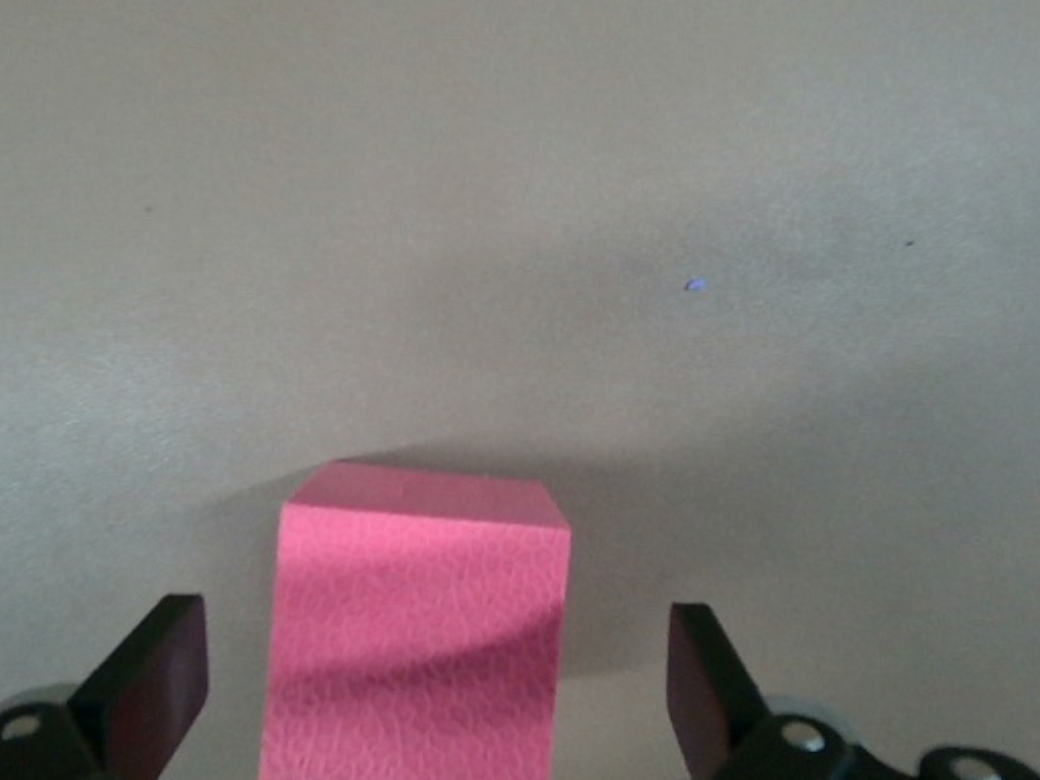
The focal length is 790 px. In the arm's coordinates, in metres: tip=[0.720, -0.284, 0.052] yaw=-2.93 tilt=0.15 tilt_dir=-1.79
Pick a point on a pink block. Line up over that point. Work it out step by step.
Pink block: pixel (421, 586)
Where the gripper would land: (438, 643)
Error right in the picture: about -0.003 m
Error up in the picture: about 0.013 m
Picture right, in the arm's axes = (cos(yaw), sin(yaw)) = (cos(-2.93), sin(-2.93)) = (-0.978, -0.210)
Picture up, in the arm's axes = (-sin(yaw), cos(yaw)) = (0.210, -0.978)
Move = error right * picture right + error up * picture up = -0.003 * (-0.978, -0.210) + 0.013 * (0.210, -0.978) = (0.006, -0.012) m
Goal = tip + move = (0.720, -0.284) + (0.006, -0.012) = (0.726, -0.296) m
Distance to move = sqrt(0.006^2 + (-0.012)^2) = 0.013 m
Already lined up (within 0.02 m)? 0.013 < 0.02, so yes
